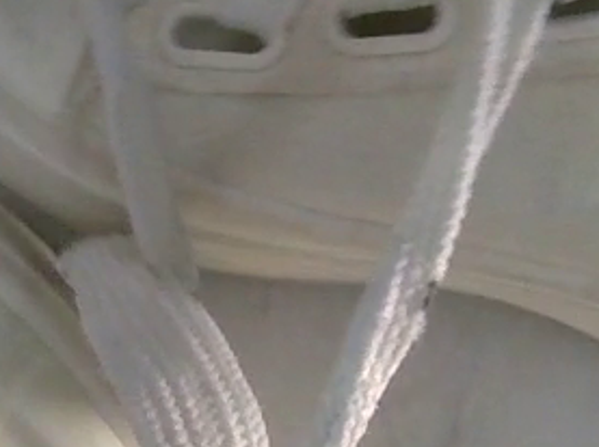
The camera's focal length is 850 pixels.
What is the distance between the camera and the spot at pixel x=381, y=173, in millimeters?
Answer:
160 millimeters
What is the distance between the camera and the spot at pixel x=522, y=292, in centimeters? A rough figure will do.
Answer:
19 centimeters
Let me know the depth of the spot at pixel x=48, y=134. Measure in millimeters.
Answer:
166 millimeters
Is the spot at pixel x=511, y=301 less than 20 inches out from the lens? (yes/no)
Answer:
Yes
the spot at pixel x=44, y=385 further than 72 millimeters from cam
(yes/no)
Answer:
Yes
